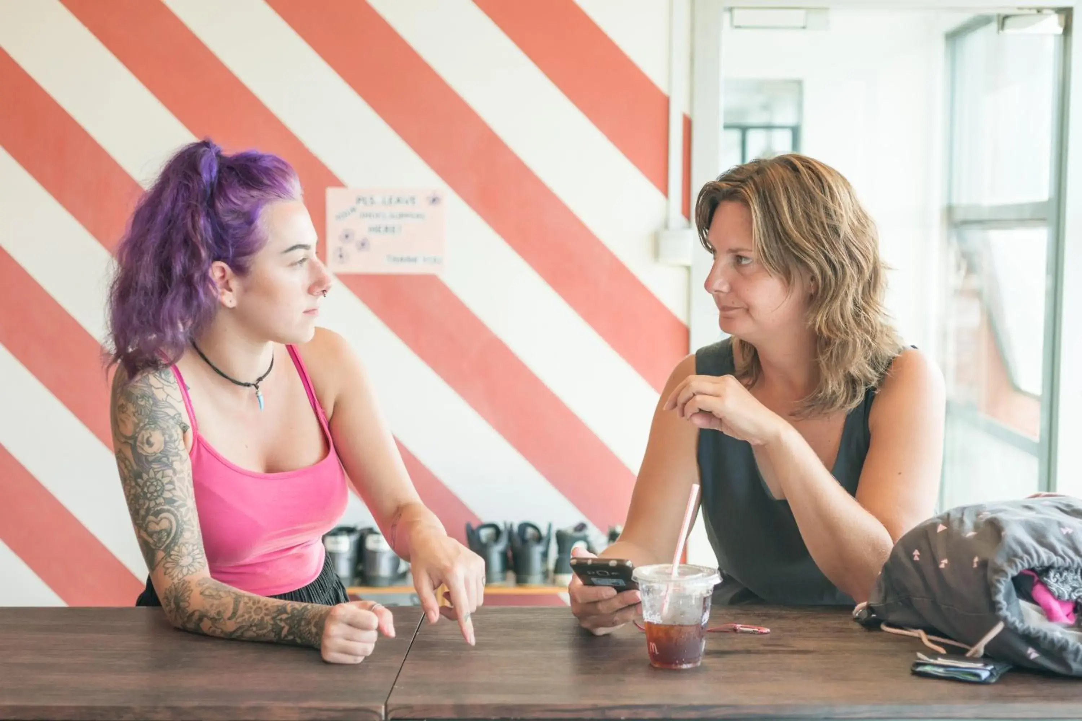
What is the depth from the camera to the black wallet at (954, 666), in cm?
125.1
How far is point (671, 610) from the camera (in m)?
1.294
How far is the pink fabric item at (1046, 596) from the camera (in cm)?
126.8
